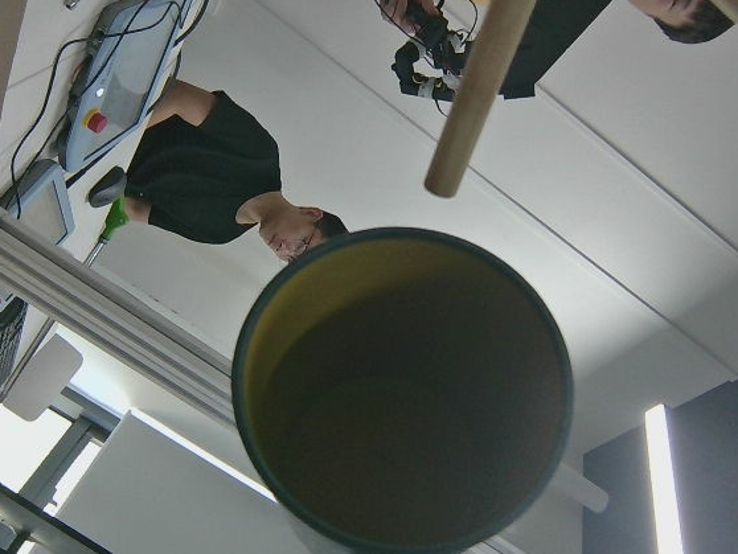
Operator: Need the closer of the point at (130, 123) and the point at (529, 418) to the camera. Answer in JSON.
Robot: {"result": "point at (529, 418)"}
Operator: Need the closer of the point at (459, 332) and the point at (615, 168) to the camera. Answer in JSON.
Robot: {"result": "point at (459, 332)"}
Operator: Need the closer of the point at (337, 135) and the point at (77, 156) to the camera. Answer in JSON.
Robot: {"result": "point at (77, 156)"}
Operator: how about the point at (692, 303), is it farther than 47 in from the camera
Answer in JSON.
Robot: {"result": true}
